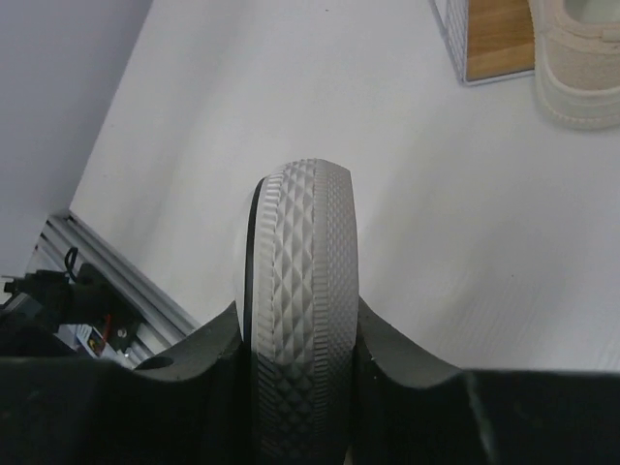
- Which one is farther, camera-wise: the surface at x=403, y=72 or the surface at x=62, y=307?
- The surface at x=62, y=307.
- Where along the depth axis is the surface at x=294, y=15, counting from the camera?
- 50.5 cm.
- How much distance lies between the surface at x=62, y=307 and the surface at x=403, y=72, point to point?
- 54.3 cm.
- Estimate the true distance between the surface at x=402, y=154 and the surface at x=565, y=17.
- 17.0 cm.
